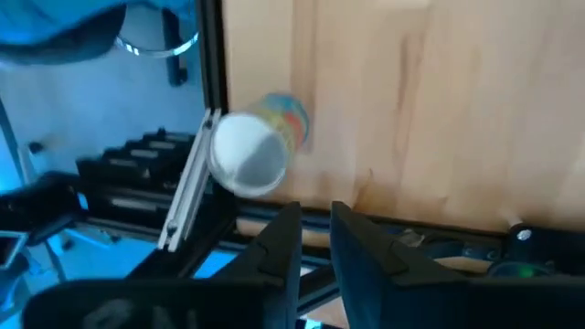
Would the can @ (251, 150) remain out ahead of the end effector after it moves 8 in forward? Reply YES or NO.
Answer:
NO
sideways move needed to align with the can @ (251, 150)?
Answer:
Looks like 1.7 in to the left.
